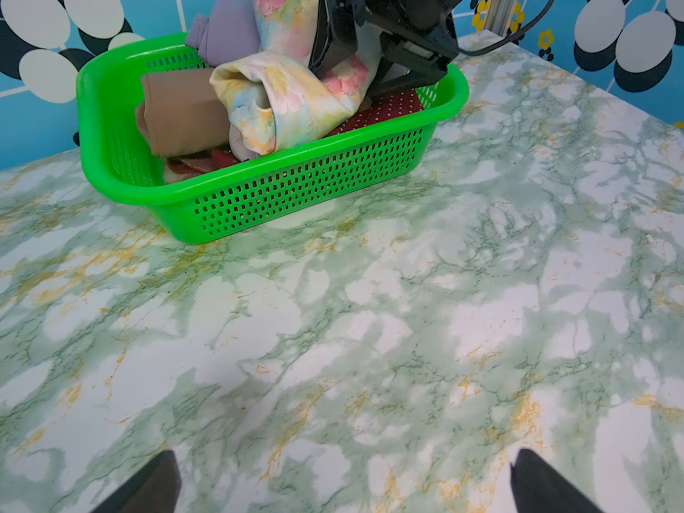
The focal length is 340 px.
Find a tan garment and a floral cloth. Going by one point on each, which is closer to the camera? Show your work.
Tan garment: at (182, 115), depth ≈ 32.3 cm
Floral cloth: at (283, 107), depth ≈ 28.7 cm
Comparison: 28.7 < 32.3
Closer to the camera: floral cloth
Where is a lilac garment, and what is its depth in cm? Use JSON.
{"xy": [222, 37], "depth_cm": 36.5}
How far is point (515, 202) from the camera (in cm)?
40.5
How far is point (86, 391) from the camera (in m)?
0.27
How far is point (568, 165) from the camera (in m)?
0.45
